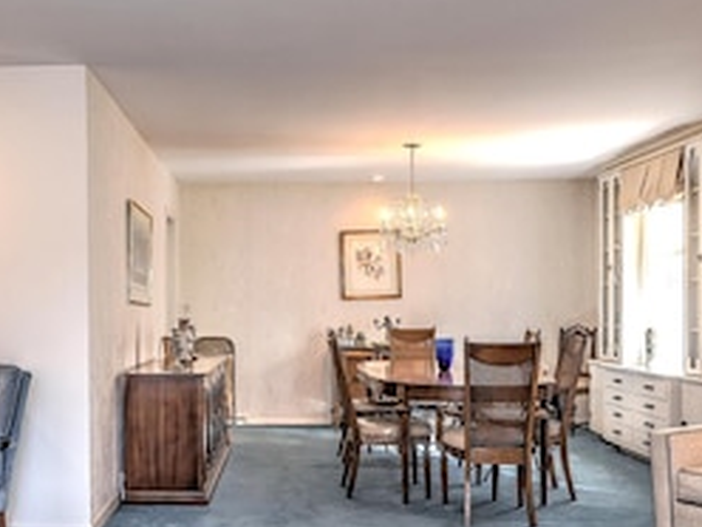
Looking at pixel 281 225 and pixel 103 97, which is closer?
pixel 103 97

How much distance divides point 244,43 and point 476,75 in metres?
1.35

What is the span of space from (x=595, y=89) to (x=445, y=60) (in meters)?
1.13

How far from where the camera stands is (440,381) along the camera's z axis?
212 inches

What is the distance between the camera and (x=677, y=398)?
6.43 meters

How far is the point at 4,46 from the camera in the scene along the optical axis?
159 inches

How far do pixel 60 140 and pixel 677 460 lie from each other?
3.20m

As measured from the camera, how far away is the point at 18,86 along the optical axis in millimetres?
4390

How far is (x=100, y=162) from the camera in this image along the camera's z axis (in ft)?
15.6

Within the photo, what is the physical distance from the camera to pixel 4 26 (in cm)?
374

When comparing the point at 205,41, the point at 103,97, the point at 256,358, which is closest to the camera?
the point at 205,41

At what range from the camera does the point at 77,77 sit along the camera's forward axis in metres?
4.41

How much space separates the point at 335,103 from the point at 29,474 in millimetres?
2743

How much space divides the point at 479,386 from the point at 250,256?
4.46m

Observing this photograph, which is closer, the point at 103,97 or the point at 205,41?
the point at 205,41

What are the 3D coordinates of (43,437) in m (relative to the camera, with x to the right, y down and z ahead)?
(-1.55, 0.88, 4.33)

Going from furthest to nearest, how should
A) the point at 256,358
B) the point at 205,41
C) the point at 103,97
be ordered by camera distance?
the point at 256,358 > the point at 103,97 > the point at 205,41

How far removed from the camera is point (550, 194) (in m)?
9.20

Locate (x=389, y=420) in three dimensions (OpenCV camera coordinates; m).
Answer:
(0.23, 1.09, 6.25)

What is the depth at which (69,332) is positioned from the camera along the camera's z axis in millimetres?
4379

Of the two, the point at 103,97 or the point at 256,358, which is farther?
the point at 256,358

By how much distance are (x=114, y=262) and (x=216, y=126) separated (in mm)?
1290

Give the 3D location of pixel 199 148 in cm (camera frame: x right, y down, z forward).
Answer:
(-117, -86, 683)
